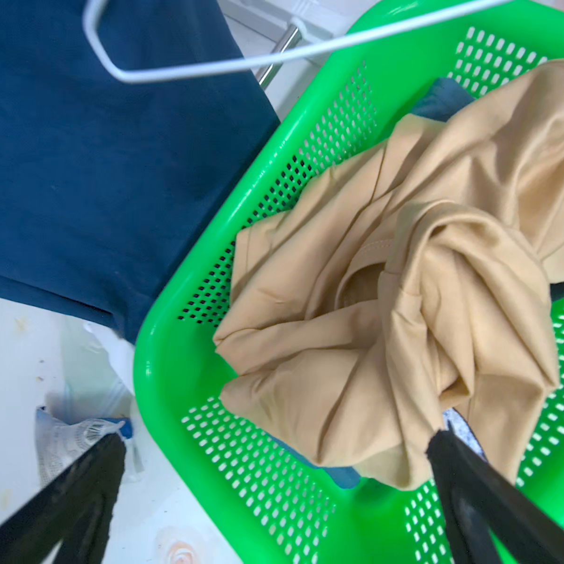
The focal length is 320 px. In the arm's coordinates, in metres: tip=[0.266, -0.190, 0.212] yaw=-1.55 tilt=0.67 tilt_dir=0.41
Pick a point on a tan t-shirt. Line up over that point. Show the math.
Tan t-shirt: pixel (451, 245)
Where the gripper would land: (330, 386)
Offset right in the image ~ 0.062 m
Offset up in the image ~ 0.068 m
Image right, in the arm's axes = (cos(yaw), sin(yaw)) = (cos(-1.55), sin(-1.55)) = (0.021, -1.000)
Image up, in the arm's axes = (-sin(yaw), cos(yaw)) = (1.000, 0.021)
Move = offset right * image right + offset up * image up = 0.062 * (0.021, -1.000) + 0.068 * (1.000, 0.021) = (0.069, -0.061) m
New position = tip + move = (0.266, -0.190) + (0.069, -0.061) = (0.335, -0.251) m
Distance to move = sqrt(0.069**2 + (-0.061)**2) = 0.092 m
Lined up to begin with (within 0.02 m)? 0.092 >= 0.02, so no
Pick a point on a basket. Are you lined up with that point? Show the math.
Basket: pixel (183, 372)
Where the gripper would land: (330, 386)
Offset right in the image ~ -0.128 m
Offset up in the image ~ -0.001 m
Image right, in the arm's axes = (cos(yaw), sin(yaw)) = (cos(-1.55), sin(-1.55)) = (0.021, -1.000)
Image up, in the arm's axes = (-sin(yaw), cos(yaw)) = (1.000, 0.021)
Move = offset right * image right + offset up * image up = -0.128 * (0.021, -1.000) + (-0.001) * (1.000, 0.021) = (-0.004, 0.128) m
New position = tip + move = (0.266, -0.190) + (-0.004, 0.128) = (0.262, -0.062) m
Distance to move = sqrt((-0.004)**2 + 0.128**2) = 0.128 m
Lined up (within 0.02 m)? 0.128 >= 0.02, so no
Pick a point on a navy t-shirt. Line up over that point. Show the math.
Navy t-shirt: pixel (443, 100)
Where the gripper would land: (330, 386)
Offset right in the image ~ 0.088 m
Offset up in the image ~ 0.202 m
Image right, in the arm's axes = (cos(yaw), sin(yaw)) = (cos(-1.55), sin(-1.55)) = (0.021, -1.000)
Image up, in the arm's axes = (-sin(yaw), cos(yaw)) = (1.000, 0.021)
Move = offset right * image right + offset up * image up = 0.088 * (0.021, -1.000) + 0.202 * (1.000, 0.021) = (0.204, -0.084) m
New position = tip + move = (0.266, -0.190) + (0.204, -0.084) = (0.470, -0.274) m
Distance to move = sqrt(0.204**2 + (-0.084)**2) = 0.221 m
Lined up to begin with (within 0.02 m)? 0.221 >= 0.02, so no
